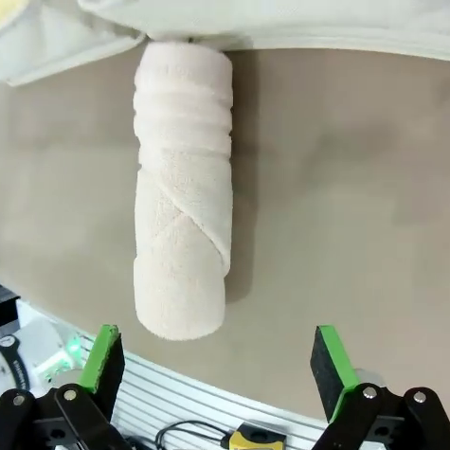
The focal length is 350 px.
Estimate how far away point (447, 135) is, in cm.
19.4
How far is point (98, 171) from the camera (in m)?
0.340
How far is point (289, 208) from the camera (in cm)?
25.8
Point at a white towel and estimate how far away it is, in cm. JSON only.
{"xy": [183, 99], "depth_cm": 20.8}
